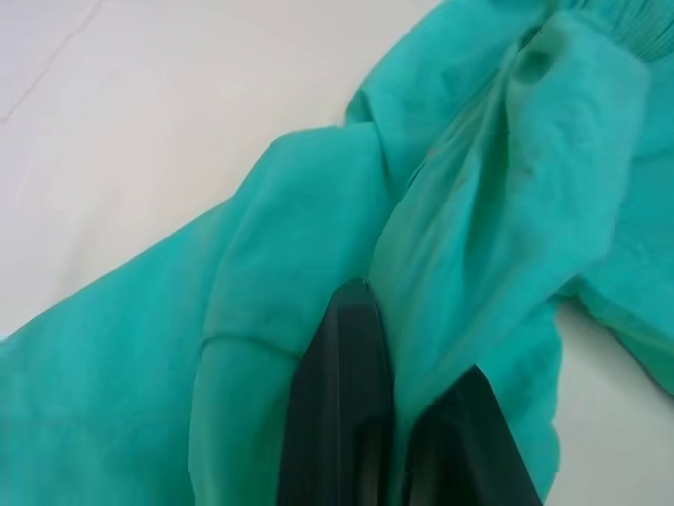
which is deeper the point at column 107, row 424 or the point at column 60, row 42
point at column 60, row 42
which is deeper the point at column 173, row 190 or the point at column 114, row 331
point at column 173, row 190
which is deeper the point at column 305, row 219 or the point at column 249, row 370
point at column 305, row 219
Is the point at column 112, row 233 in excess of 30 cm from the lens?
no
